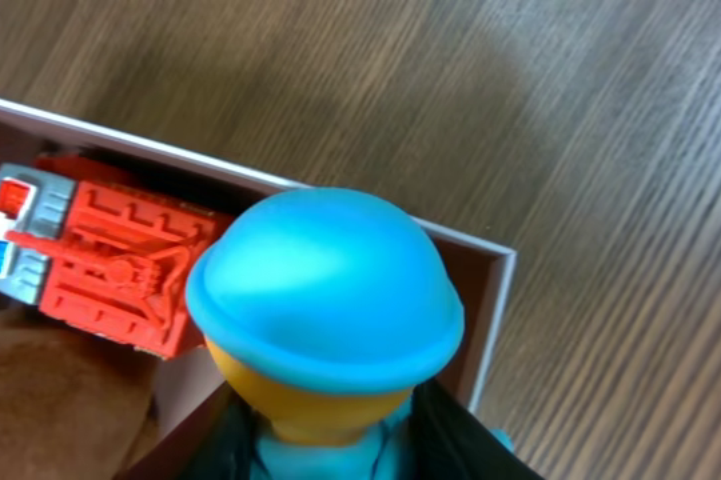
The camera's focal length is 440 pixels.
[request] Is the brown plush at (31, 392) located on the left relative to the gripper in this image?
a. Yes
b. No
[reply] a.
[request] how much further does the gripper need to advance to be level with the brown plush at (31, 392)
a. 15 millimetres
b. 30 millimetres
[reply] b.
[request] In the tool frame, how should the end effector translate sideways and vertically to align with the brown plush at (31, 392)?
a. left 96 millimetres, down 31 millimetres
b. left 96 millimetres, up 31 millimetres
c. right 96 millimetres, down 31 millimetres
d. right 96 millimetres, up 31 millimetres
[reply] a.
